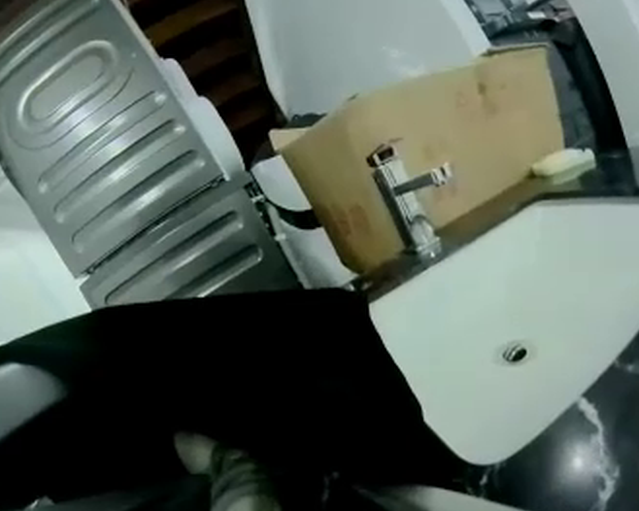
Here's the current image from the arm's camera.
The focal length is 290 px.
1. Is the ribbed metal panel seen at x=103, y=148 less than 1 m away from where the picture was taken? Return JSON.
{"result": true}
2. How far apart are the faucet seen at x=408, y=191 and pixel x=344, y=245 in real space, point to point in metres? Return JSON.
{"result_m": 0.462}
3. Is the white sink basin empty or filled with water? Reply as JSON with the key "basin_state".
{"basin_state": "empty"}
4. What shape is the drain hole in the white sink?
The drain hole is round.
5. Is the camera closer to the faucet seen at x=408, y=191 than to pixel x=327, y=92? Return JSON.
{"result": true}
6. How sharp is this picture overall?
Somewhat soft and blurry
7. Along the viewing direction, how far away is pixel x=472, y=251 in metres? Return JSON.
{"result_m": 0.436}
